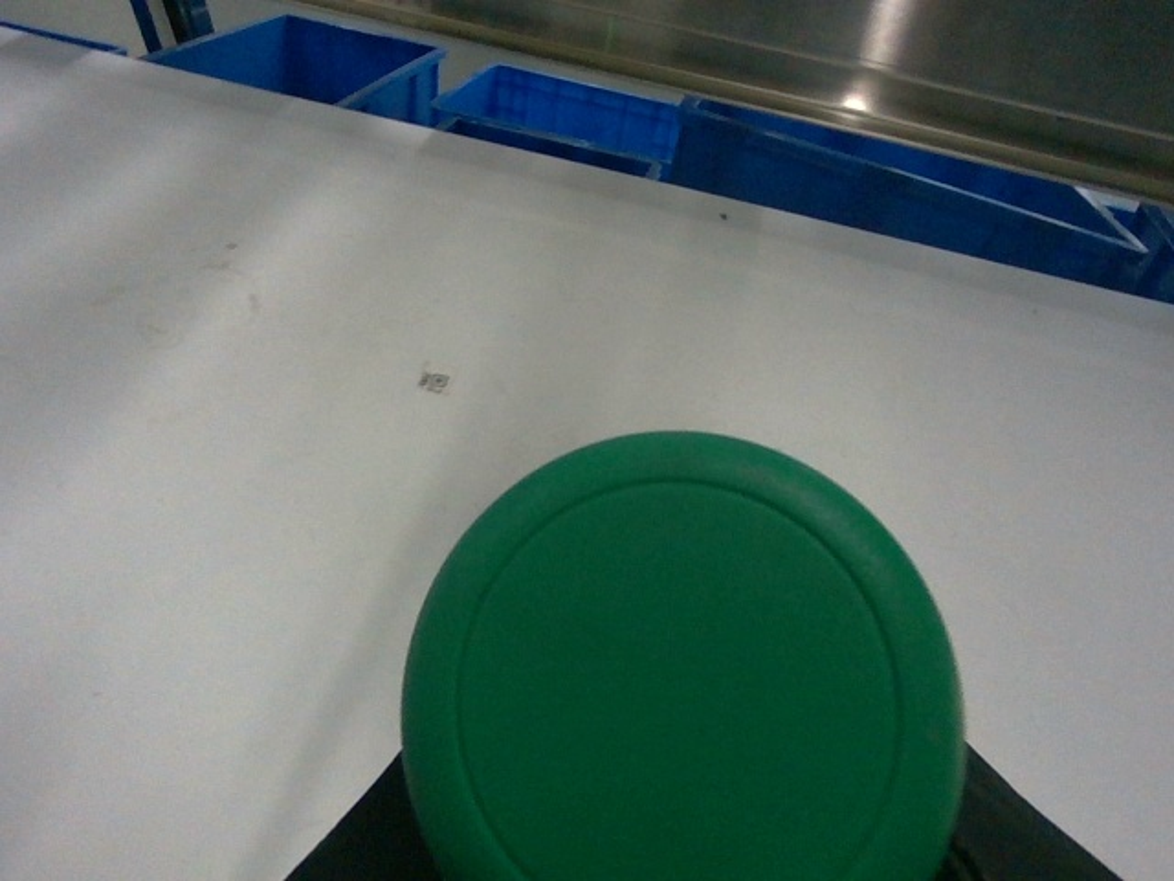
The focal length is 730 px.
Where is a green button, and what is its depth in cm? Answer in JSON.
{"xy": [683, 657], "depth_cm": 6.3}
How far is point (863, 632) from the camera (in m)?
0.063
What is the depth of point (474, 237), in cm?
45.5
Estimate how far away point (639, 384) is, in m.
0.395
